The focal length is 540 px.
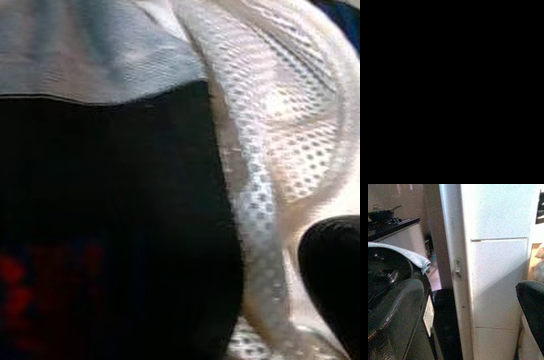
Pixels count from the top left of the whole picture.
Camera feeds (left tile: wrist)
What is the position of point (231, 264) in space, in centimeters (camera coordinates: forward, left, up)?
(10.2, -0.9, -1.6)

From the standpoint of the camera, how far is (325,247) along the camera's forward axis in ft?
0.327

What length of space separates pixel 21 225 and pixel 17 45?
0.042m

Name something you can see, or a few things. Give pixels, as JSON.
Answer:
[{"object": "white mesh cloth", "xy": [274, 156]}]

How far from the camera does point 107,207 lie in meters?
0.102

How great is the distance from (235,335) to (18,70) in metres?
0.070

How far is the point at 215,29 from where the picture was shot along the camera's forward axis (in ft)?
0.398

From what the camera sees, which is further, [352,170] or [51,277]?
[352,170]

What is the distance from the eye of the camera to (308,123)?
0.124m

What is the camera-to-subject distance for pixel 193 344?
98 millimetres

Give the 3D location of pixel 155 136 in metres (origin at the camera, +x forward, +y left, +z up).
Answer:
(0.107, 0.005, 0.009)

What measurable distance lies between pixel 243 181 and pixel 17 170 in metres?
0.045

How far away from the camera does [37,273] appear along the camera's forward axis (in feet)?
0.320

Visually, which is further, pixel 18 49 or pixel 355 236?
pixel 18 49

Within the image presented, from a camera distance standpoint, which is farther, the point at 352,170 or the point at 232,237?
the point at 352,170

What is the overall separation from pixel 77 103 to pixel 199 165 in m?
0.028

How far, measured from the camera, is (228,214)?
105 millimetres

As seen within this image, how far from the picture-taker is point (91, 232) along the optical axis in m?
0.101
